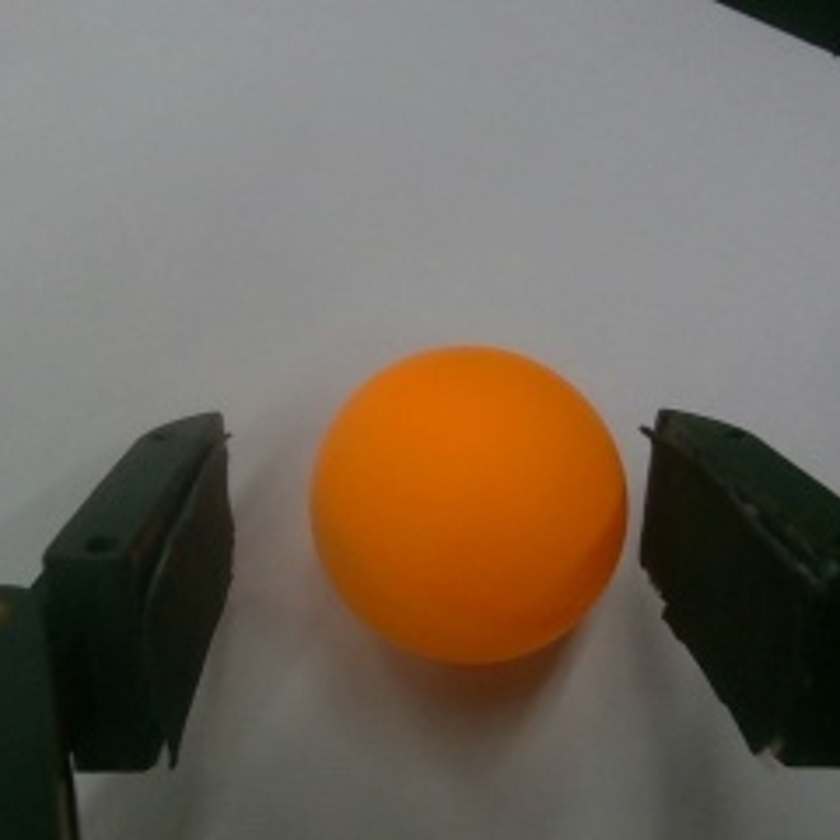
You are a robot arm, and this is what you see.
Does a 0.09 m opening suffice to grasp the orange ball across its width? yep
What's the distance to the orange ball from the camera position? around 0.082 m
